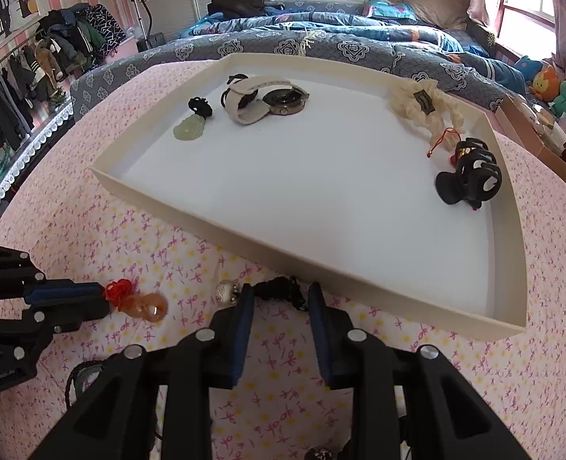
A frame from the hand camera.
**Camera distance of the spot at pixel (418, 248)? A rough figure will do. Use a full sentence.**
The spot at pixel (418, 248) lies at roughly 140 millimeters from the camera.

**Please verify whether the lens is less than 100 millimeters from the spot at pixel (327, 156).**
No

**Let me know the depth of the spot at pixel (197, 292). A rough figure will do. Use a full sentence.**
In this image, the depth of the spot at pixel (197, 292) is roughly 134 millimeters.

